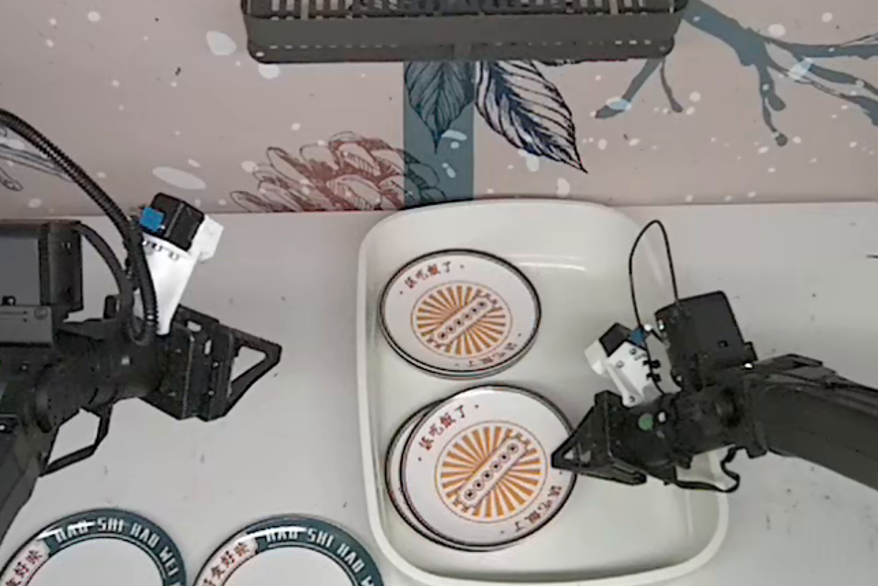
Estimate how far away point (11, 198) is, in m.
1.23
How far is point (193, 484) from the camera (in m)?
1.02
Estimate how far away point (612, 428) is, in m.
0.87
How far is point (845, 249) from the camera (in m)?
1.21
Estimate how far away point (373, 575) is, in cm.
92.4
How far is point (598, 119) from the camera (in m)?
1.18
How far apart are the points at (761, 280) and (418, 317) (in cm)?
41.6
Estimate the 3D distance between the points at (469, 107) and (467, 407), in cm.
36.6
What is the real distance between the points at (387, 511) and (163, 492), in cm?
23.0
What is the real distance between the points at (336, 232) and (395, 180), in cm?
10.0
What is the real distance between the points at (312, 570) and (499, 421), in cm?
23.9
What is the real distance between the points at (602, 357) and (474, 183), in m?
0.37
